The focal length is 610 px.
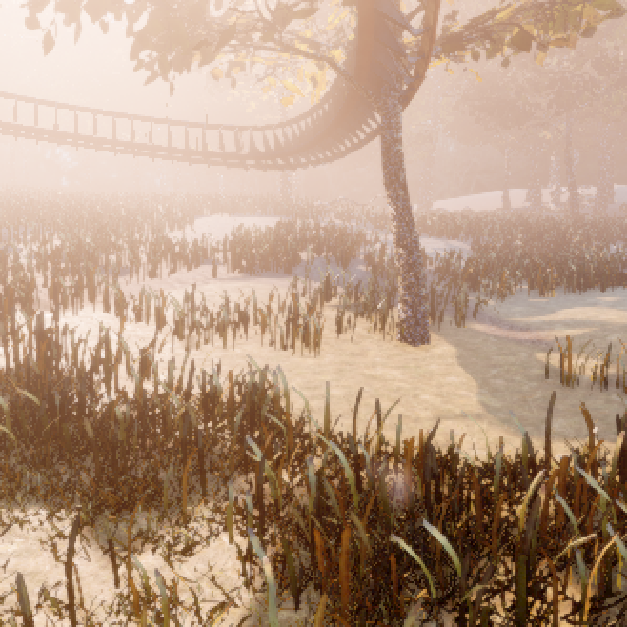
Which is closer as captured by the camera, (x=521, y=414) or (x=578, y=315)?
(x=521, y=414)

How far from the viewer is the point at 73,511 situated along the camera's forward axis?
7878 millimetres

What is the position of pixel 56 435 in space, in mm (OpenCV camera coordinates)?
(-3893, 1875, 9172)

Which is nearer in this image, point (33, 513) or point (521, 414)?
point (33, 513)

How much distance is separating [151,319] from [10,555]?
32.9 feet

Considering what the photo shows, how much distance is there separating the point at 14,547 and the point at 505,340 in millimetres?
13126

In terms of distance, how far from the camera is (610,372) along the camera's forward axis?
13.6 meters

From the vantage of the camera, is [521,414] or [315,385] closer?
[521,414]

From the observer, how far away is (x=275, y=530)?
23.6 feet

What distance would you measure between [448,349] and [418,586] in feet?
32.4

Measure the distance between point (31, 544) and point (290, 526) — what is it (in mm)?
3163

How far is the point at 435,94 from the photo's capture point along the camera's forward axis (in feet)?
203

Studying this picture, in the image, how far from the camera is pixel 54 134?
2999 cm

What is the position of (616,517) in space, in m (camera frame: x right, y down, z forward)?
(3.38, 2.29, 6.72)

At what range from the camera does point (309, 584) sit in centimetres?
625

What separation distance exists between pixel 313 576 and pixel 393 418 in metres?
4.79

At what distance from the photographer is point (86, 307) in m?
16.9

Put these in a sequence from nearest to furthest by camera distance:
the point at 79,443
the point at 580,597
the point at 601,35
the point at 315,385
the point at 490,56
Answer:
the point at 580,597, the point at 79,443, the point at 315,385, the point at 490,56, the point at 601,35

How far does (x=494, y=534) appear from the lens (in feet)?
20.7

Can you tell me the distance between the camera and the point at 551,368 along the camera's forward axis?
1410 cm

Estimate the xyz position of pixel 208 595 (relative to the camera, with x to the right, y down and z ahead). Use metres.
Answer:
(-1.10, 3.00, 6.33)

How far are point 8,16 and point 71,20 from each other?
6140cm

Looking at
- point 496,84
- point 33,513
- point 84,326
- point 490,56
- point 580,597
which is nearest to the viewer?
point 580,597
